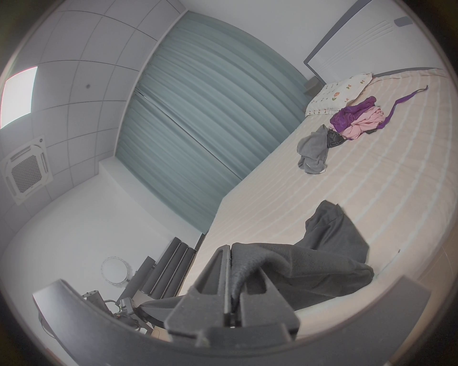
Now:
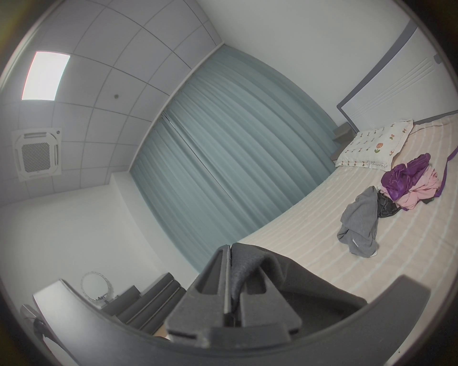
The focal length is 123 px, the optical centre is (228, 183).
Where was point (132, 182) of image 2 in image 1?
[121, 165]
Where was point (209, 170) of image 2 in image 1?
[191, 134]
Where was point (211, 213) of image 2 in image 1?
[201, 173]
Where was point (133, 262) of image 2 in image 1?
[141, 237]
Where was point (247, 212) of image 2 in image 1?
[232, 166]
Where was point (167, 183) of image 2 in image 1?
[155, 156]
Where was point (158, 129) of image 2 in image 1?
[134, 106]
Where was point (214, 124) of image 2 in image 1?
[189, 91]
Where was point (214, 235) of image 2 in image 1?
[207, 193]
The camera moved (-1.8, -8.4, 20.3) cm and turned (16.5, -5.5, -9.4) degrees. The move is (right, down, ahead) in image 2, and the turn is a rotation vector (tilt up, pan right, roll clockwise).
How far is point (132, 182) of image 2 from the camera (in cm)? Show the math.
In image 1: (121, 165)
Lens distortion: too large to triangulate
Depth ≈ 238.8 cm
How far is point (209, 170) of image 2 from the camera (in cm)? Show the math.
In image 1: (191, 134)
Lens distortion: small
With the camera's turn undone = (191, 134) rotated by (-16.5, 5.5, 9.4) degrees = (211, 168)
Parallax in x = 211 - 209 = 2 px, too small to triangulate
Depth ≈ 176.8 cm
